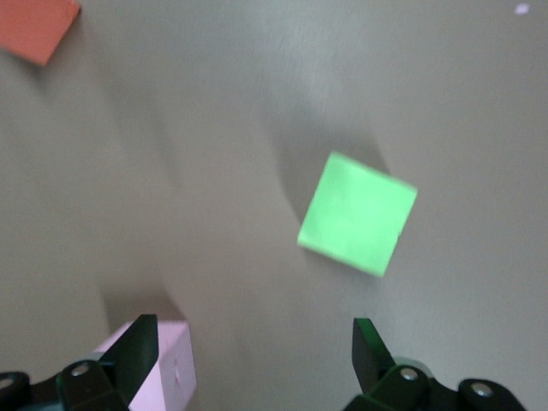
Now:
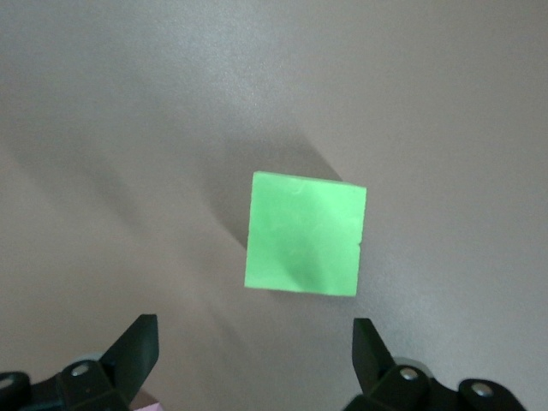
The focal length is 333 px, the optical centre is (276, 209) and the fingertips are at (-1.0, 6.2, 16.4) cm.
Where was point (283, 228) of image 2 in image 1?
[340, 205]
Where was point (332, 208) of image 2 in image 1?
[384, 200]
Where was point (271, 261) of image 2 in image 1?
[323, 229]
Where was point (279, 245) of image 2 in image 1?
[333, 218]
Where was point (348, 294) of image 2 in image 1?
[377, 273]
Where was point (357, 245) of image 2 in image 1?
[396, 234]
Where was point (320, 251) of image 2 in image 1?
[365, 230]
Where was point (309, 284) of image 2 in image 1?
[349, 254]
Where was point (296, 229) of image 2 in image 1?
[350, 209]
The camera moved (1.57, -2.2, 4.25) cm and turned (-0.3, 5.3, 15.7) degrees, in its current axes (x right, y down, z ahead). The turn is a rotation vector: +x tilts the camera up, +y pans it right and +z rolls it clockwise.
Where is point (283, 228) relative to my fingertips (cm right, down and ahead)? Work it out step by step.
In image 1: (340, 205)
Lens distortion: small
Corrected for the turn = (340, 205) rotated by (0.3, -5.3, -15.7) degrees = (305, 191)
Parallax in y = 191 - 228 = -37 px
Pixels from centre = 191 - 209 = -18 px
Depth = (focal length · move down - pixels from centre · move ahead) / parallax = (333 · (-2.2) - (-18) · 4.25) / (-37) = (-732.6 - (-76.5)) / (-37) = -656.1 / (-37) = 17.7 cm
Right of the camera = (x - centre x) · depth / focal length = (283 - 276) · 17.7 / 333 = 0.4 cm
Down from the camera = (y - centre y) · depth / focal length = (228 - 209) · 17.7 / 333 = 1.0 cm
From the fingertips = (right, down, depth) - fingertips = (0.4, 1.0, 17.7) - (-1.0, 6.2, 16.4) = (1.4, -5.2, 1.3) cm
Between the fingers? no
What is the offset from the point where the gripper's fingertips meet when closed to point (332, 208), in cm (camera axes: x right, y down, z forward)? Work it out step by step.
In image 1: (384, 200)
Lens distortion: small
Corrected for the turn = (384, 200) rotated by (0.3, -5.3, -15.7) degrees = (345, 174)
Parallax in y = 174 - 208 = -34 px
Pixels from centre = 174 - 209 = -35 px
Depth = (focal length · move down - pixels from centre · move ahead) / parallax = (333 · (-2.2) - (-35) · 4.25) / (-34) = (-732.6 - (-148.75)) / (-34) = -583.85 / (-34) = 17.2 cm
Right of the camera = (x - centre x) · depth / focal length = (332 - 276) · 17.2 / 333 = 2.9 cm
Down from the camera = (y - centre y) · depth / focal length = (208 - 209) · 17.2 / 333 = -0.1 cm
From the fingertips = (right, down, depth) - fingertips = (2.9, -0.1, 17.2) - (-1.0, 6.2, 16.4) = (3.9, -6.3, 0.8) cm
Between the fingers? no
